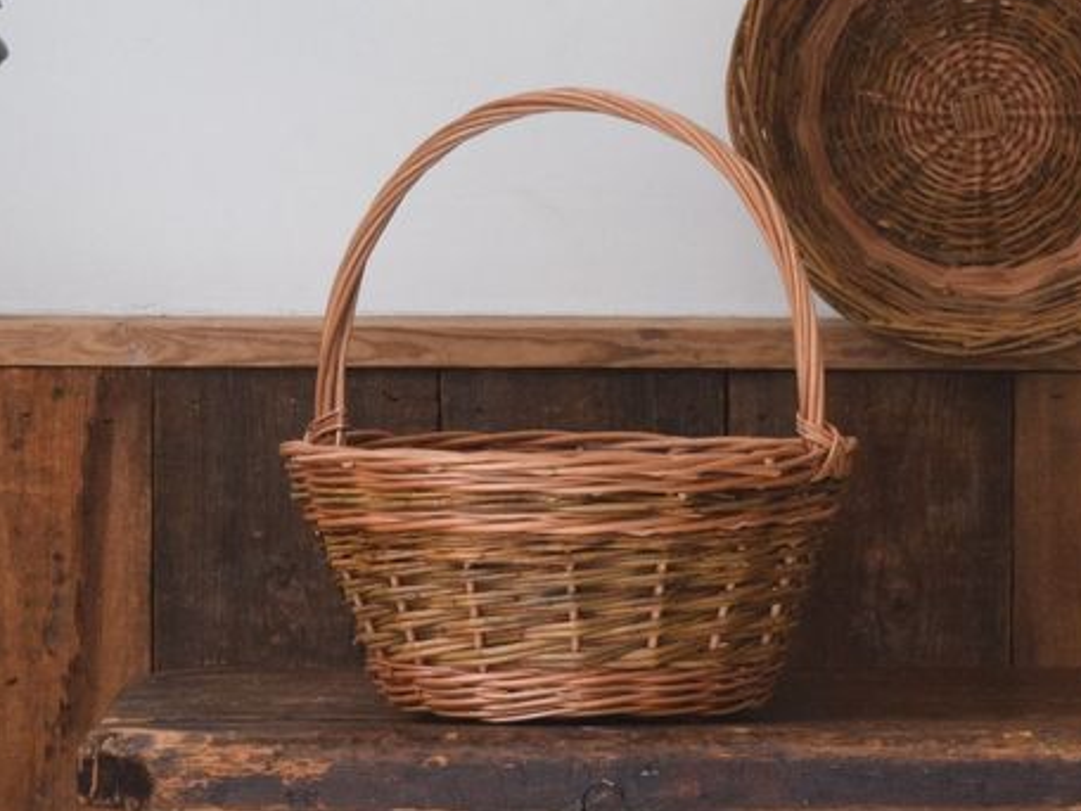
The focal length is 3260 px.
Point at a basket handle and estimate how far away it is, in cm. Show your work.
Location: (596, 110)
Opposite edges: (352, 240), (800, 252)
Apparent size = sqrt((800 - 352)**2 + (252 - 240)**2) = 448 px
True size ~ 22.9 cm
Distance = focal length * true size / apparent size = 3260 * 22.9 / 448 = 166.6 cm
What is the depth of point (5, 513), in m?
1.894
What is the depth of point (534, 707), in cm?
158.1
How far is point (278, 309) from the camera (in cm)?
194.2
